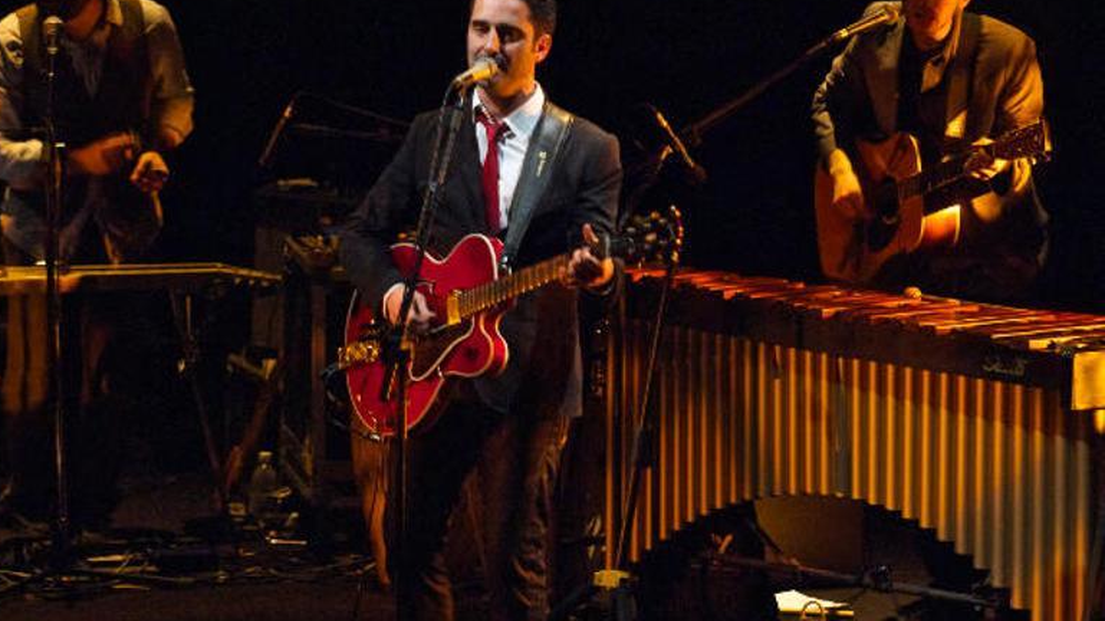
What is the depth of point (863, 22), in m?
10.266
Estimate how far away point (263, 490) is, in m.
13.875
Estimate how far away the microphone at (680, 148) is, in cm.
964.1
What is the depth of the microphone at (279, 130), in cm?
1308.6
